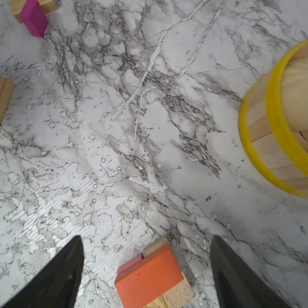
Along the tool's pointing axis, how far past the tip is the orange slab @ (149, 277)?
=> 0.033 m.
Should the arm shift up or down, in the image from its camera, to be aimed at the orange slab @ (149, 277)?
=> Down.
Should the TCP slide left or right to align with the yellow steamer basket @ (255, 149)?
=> Right.
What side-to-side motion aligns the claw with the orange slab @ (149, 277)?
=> Right by 0.002 m.
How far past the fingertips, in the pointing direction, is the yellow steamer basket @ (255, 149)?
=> 0.121 m.
